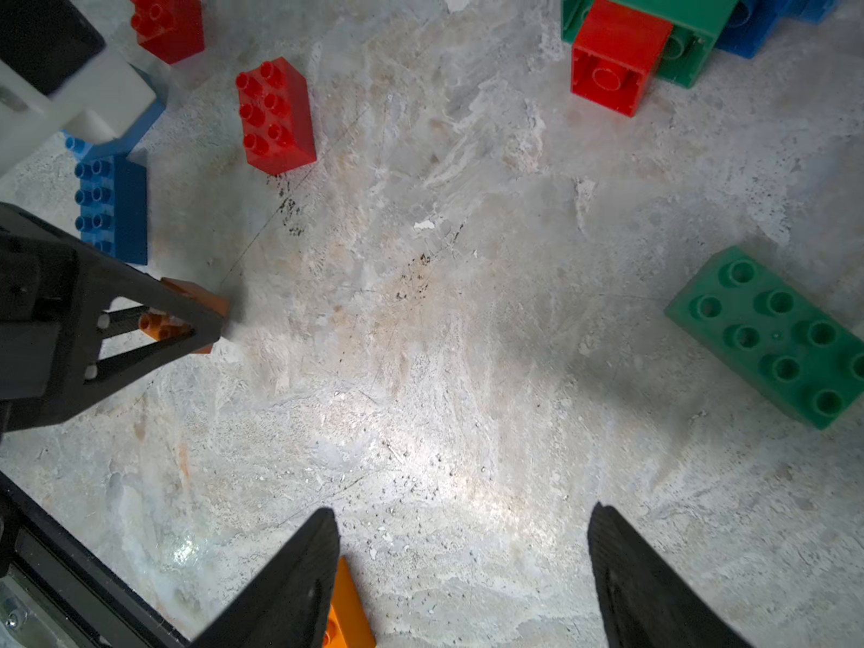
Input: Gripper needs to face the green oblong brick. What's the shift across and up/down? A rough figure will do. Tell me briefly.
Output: 12 cm to the right and 2 cm up, roughly.
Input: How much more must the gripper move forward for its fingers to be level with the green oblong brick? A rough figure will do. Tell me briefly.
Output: Approximately 6 cm.
